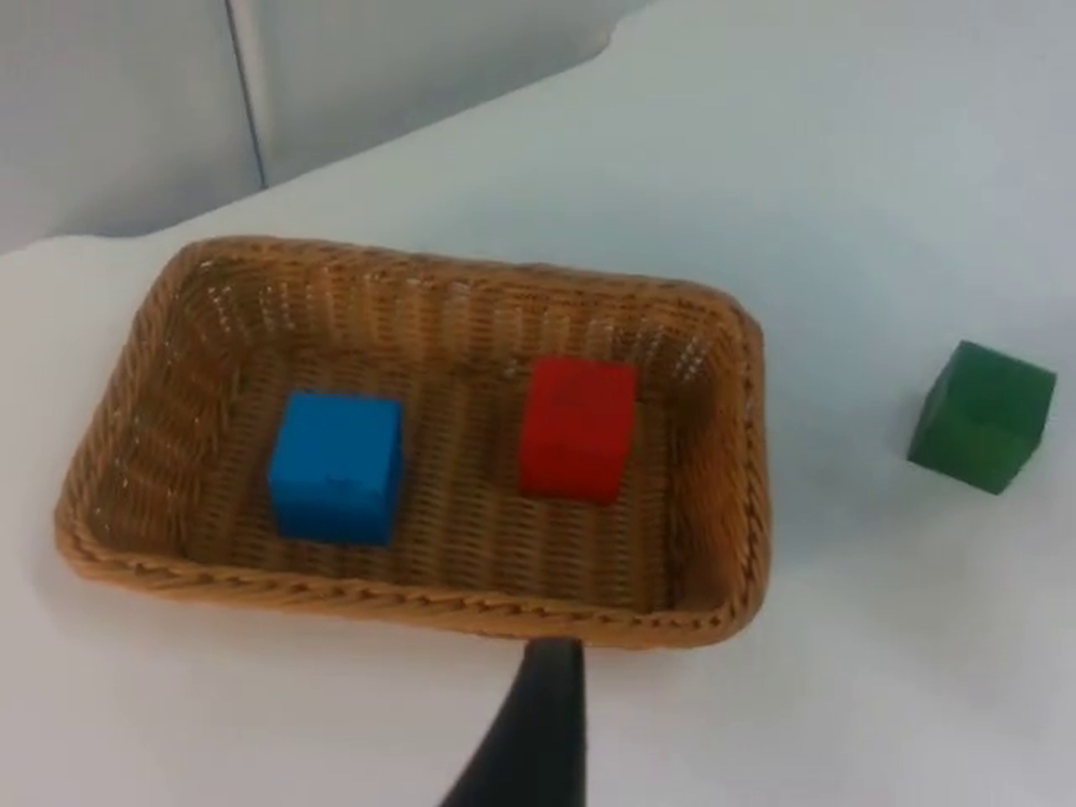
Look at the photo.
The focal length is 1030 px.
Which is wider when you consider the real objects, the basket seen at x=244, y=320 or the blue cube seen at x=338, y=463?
The basket.
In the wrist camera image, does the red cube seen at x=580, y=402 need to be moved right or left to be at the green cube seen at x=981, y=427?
Right.
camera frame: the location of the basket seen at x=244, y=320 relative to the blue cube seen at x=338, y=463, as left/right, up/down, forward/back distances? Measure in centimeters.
Left 6 cm, up 7 cm and forward 8 cm.
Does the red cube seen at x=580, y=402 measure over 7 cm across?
No.
